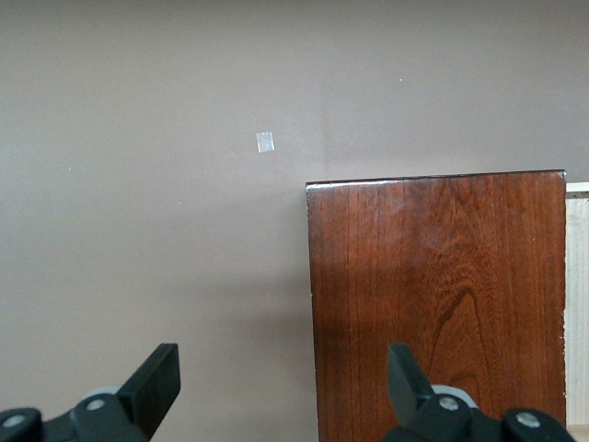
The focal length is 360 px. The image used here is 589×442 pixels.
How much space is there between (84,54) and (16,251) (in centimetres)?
33.8

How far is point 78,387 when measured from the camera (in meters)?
0.595

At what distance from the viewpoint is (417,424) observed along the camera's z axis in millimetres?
95

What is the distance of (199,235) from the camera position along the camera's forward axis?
573mm

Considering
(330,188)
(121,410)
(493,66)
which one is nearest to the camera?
(121,410)

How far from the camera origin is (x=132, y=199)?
0.571 metres

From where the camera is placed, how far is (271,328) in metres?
0.579

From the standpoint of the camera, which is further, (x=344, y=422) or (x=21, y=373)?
(x=21, y=373)

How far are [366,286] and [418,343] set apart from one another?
80mm

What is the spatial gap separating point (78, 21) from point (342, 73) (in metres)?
0.421

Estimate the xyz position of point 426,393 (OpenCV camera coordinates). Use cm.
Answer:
(4.1, 5.4, 11.3)

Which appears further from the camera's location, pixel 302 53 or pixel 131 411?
pixel 302 53

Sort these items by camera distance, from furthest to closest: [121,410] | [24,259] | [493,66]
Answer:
[24,259]
[493,66]
[121,410]

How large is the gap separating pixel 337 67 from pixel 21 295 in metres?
0.633

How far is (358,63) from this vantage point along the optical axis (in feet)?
1.803

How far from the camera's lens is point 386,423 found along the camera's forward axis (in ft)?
1.220

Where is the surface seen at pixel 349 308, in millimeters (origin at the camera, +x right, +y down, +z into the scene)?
(53, 85, 363)

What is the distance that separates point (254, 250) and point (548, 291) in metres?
0.388

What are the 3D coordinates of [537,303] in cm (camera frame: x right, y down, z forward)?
(24.4, 8.0, 36.0)

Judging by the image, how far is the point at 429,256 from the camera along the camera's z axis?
1.175 feet

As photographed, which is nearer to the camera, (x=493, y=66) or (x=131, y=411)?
(x=131, y=411)

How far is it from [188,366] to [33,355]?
26.2cm

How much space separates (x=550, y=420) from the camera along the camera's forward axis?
94 mm
